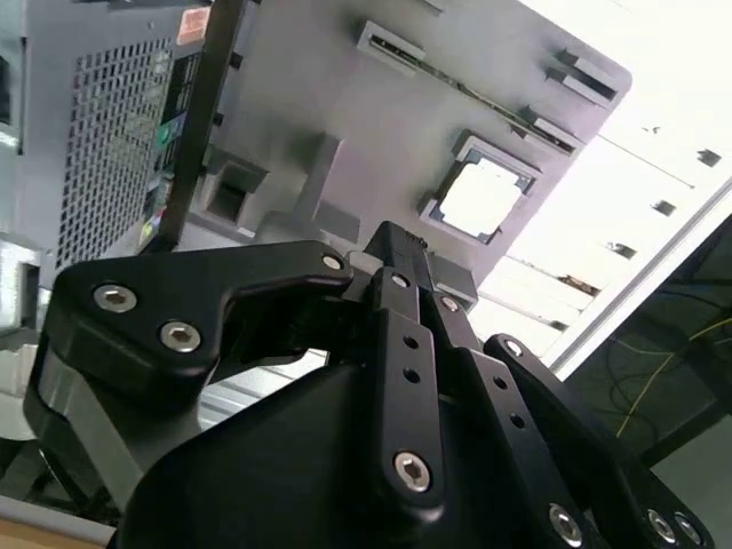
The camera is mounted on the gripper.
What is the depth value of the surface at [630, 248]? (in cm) I'd estimate 34.0cm.
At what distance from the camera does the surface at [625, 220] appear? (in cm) Looks like 32.5cm.
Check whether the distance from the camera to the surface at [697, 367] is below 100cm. No.
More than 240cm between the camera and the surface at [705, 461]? No.
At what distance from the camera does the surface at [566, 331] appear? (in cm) The depth is 38.0cm.
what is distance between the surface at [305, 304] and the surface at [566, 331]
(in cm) Roughly 32.6cm in a straight line.
